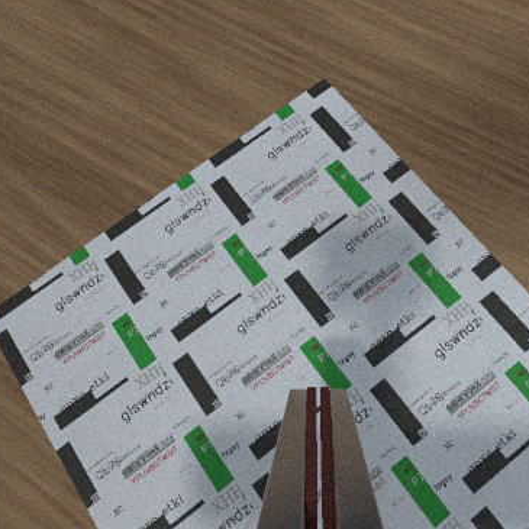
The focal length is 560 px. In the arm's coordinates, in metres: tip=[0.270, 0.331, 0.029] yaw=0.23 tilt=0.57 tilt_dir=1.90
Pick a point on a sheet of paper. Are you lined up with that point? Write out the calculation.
Sheet of paper: at (378, 316)
Spot straight below the gripper: (334, 423)
Offset right in the image ≈ 0.021 m
Offset up in the image ≈ 0.046 m
Image right, in the arm's axes = (cos(yaw), sin(yaw)) = (cos(0.23), sin(0.23)) = (0.974, 0.228)
Image up, in the arm's axes = (-sin(yaw), cos(yaw)) = (-0.228, 0.974)
Move = offset right × image right + offset up × image up = 0.021 × (0.974, 0.228) + 0.046 × (-0.228, 0.974) = (0.010, 0.050) m
Goal = tip + move = (0.270, 0.331) + (0.010, 0.050) = (0.280, 0.381) m
Length of the move = √(0.010² + 0.050²) = 0.051 m
Lined up (within 0.02 m)? 0.051 ≥ 0.02, so no
